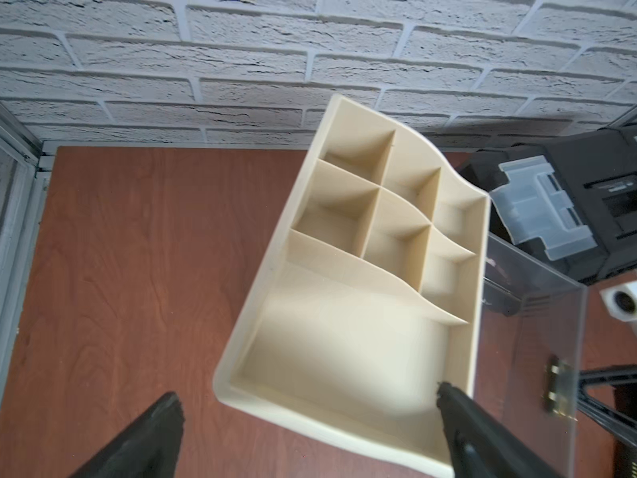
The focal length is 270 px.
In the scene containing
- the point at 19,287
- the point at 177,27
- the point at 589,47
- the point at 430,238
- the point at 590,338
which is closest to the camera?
the point at 430,238

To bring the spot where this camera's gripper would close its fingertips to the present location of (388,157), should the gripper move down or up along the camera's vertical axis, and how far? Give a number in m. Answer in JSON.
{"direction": "up", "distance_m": 0.111}

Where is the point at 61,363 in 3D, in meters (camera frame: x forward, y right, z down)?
(0.347, -0.344, 0.156)

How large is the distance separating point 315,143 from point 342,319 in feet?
0.40

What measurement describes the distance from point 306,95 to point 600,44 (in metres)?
0.49

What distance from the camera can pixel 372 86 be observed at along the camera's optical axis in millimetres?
463

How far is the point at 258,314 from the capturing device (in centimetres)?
15.8

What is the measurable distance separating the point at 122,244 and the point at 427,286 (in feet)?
1.45

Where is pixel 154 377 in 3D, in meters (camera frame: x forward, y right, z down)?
(0.361, -0.226, 0.179)

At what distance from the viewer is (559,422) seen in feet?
0.76

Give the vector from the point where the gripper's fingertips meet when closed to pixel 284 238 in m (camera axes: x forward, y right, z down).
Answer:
(0.071, -0.020, -0.053)

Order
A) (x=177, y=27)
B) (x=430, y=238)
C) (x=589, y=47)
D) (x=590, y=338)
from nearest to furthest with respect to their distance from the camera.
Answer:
(x=430, y=238)
(x=177, y=27)
(x=589, y=47)
(x=590, y=338)

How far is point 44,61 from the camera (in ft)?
1.18

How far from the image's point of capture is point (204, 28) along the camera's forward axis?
351 millimetres

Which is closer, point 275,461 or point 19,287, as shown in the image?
point 275,461

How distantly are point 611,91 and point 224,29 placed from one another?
725 mm

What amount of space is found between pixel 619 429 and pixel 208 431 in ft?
1.42

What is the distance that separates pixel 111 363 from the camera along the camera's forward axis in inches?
14.08

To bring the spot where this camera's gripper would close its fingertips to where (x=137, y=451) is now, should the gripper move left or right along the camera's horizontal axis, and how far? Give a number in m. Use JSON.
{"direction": "left", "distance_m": 0.045}

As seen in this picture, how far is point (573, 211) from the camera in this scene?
13.91 inches

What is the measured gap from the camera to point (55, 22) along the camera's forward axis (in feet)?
1.06

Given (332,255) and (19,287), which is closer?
(332,255)

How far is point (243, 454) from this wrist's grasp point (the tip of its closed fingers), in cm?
34.8

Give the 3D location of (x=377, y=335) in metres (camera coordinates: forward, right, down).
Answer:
(0.196, 0.043, 0.067)

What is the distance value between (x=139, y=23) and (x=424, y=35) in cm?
38.3

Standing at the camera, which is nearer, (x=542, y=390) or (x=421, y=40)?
(x=542, y=390)

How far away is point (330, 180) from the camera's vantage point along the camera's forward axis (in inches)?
7.89
